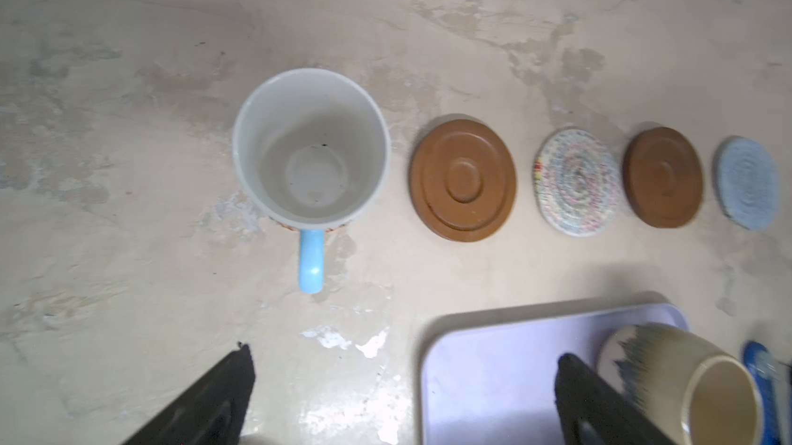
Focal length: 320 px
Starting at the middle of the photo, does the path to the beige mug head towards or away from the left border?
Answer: Away from
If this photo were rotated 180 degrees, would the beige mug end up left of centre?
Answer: Yes
